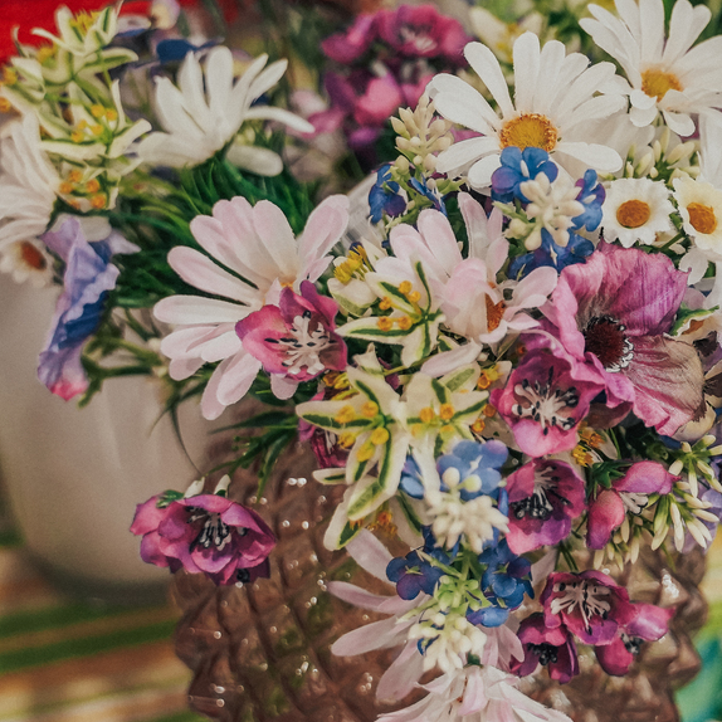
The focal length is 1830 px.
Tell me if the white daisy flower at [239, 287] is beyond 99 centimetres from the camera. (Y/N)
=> N
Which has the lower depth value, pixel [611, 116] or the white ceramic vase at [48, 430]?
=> pixel [611, 116]
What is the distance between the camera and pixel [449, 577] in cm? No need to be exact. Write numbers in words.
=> fifty-six centimetres
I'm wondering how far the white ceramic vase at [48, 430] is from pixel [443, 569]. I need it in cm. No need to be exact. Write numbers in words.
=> twenty-seven centimetres
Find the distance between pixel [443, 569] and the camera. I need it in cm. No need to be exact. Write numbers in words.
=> fifty-six centimetres
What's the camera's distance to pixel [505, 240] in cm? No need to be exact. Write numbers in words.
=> fifty-six centimetres
